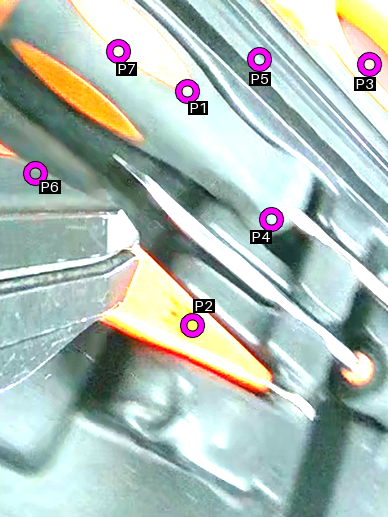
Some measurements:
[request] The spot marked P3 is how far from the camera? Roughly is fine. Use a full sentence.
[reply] The distance from the camera to the spot marked P3 is 16 cm.
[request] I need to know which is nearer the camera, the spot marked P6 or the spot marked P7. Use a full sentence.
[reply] Looking at the spot marked P6 and the spot marked P7, what sits nearer the lens is the spot marked P6.
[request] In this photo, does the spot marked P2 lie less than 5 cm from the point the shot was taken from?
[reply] No.
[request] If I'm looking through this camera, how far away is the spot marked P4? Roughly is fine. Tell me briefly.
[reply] The spot marked P4 sits 12 cm from the camera.
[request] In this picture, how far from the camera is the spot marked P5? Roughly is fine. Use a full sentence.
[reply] The photo places the spot marked P5 at a depth of 12 cm.
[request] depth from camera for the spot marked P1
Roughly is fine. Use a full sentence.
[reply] The range from the camera to the spot marked P1 is 11 cm.
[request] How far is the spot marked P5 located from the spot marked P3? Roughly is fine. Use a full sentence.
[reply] The distance of the spot marked P5 from the spot marked P3 is about 6 cm.
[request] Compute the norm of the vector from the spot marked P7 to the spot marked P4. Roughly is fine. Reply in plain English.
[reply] Straight-line distance, the spot marked P7 to the spot marked P4: 5 cm.
